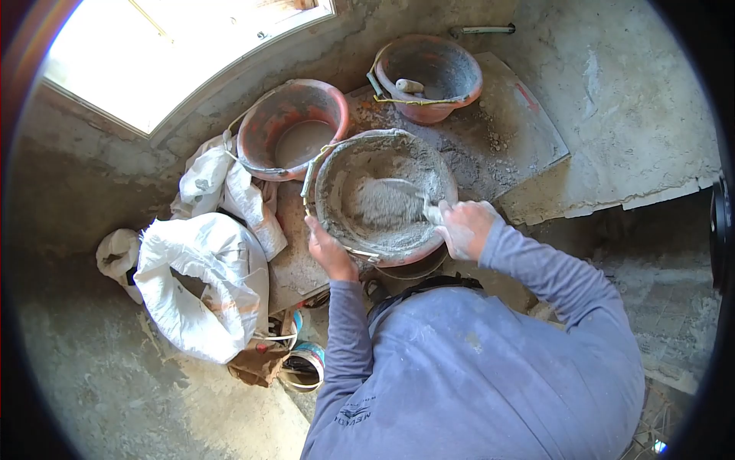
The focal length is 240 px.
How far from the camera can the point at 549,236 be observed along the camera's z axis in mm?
1423

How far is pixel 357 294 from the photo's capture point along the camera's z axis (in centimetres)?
44.8

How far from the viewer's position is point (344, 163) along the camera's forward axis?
511 millimetres

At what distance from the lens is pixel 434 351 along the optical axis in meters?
0.310

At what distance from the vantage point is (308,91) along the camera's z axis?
53.1 centimetres

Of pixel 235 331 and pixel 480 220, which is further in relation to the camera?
pixel 235 331

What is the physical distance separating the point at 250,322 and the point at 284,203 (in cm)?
36.9

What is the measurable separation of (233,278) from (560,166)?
1.175m

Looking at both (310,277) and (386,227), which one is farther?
(310,277)

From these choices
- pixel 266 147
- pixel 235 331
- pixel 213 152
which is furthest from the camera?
pixel 266 147

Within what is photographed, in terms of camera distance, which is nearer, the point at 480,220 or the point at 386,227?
the point at 480,220

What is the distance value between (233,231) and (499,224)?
1.726 ft

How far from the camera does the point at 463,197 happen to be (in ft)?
2.117

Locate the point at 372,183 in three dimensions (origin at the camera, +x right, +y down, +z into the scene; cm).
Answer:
(1.0, -11.3, 52.1)

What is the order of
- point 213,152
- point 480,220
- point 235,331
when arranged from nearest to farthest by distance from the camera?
1. point 480,220
2. point 235,331
3. point 213,152

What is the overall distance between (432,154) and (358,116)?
337 millimetres

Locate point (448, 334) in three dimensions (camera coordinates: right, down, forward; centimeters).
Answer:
(12.6, 15.6, 33.1)

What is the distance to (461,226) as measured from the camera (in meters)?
0.342

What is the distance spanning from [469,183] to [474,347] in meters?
0.507

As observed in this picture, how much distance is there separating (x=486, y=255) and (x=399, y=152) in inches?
12.31

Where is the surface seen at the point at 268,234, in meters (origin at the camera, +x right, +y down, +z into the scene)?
(-0.268, -0.001, 0.598)

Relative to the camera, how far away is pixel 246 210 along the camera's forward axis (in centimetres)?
58.3

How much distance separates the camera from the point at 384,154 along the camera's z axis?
1.772ft
